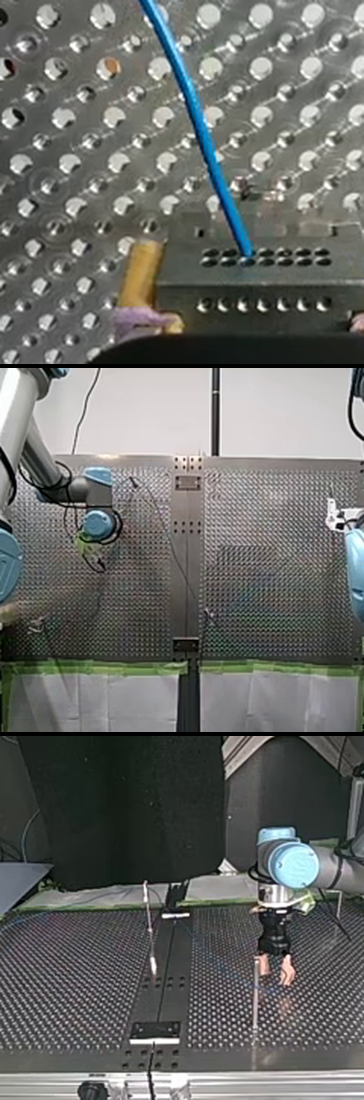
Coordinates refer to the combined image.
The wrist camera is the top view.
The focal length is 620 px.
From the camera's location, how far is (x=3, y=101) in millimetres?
268

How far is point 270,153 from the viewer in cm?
26.9

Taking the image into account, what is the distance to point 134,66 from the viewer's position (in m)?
0.258

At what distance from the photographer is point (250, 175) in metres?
0.274

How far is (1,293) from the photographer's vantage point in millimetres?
306

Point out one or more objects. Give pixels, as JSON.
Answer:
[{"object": "blue cable", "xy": [182, 85]}, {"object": "connector", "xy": [264, 276]}]

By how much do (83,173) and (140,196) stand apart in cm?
2.7

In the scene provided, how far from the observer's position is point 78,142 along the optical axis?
273mm

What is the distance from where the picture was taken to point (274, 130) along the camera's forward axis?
0.264 metres

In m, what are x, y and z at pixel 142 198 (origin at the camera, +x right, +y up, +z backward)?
(-0.017, -0.007, -0.282)

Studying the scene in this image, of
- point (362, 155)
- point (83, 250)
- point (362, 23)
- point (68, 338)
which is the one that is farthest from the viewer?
point (68, 338)

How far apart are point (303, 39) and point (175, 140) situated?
0.069 m

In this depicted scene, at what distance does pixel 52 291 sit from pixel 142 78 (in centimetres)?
11.3

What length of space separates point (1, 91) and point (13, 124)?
15mm

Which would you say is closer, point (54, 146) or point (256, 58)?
point (256, 58)

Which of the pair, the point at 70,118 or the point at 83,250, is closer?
the point at 70,118

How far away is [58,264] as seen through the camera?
11.81 inches

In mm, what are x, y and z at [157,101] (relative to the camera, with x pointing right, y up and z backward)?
(-10, 34, -263)
